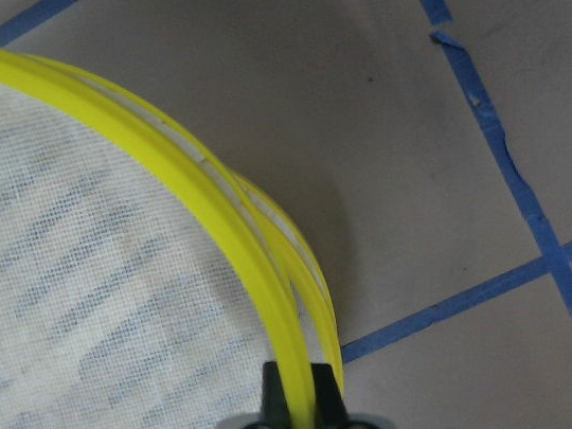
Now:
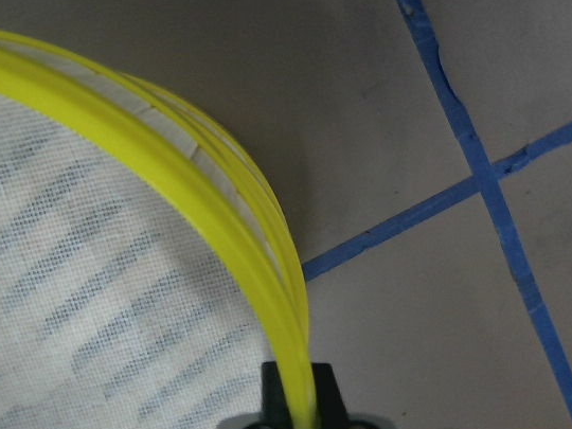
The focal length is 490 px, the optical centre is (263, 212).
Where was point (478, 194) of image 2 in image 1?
[548, 275]
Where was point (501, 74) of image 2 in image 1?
[569, 160]
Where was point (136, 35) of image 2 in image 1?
[228, 122]
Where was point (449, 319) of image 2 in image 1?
[520, 400]
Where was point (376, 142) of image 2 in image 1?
[444, 221]
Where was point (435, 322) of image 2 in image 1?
[505, 402]
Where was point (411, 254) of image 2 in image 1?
[479, 331]
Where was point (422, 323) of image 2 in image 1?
[491, 402]
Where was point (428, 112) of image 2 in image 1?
[495, 194]
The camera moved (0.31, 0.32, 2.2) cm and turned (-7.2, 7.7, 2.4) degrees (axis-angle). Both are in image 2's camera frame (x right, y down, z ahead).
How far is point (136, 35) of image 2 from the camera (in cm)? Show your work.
Match in image 1: (228, 122)
Lens distortion: small
Corrected for the turn = (228, 122) rotated by (7.2, -7.7, -2.4) degrees = (153, 57)
Shift in y = 57 - 35 = 22 px
Pixels from centre = 57 - 212 = -155 px
Depth = (focal length · move down - pixels from centre · move ahead) / shift = (490 · 0.32 - (-155) · 2.2) / 22 = (156.8 - (-341)) / 22 = 497.8 / 22 = 22.6 cm
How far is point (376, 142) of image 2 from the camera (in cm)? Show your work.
Match in image 1: (444, 221)
Lens distortion: small
Corrected for the turn = (444, 221) rotated by (7.2, -7.7, -2.4) degrees = (372, 154)
Shift in y = 154 - 142 = 12 px
Pixels from centre = 154 - 212 = -58 px
Depth = (focal length · move down - pixels from centre · move ahead) / shift = (490 · 0.32 - (-58) · 2.2) / 12 = (156.8 - (-127.6)) / 12 = 284.4 / 12 = 23.7 cm
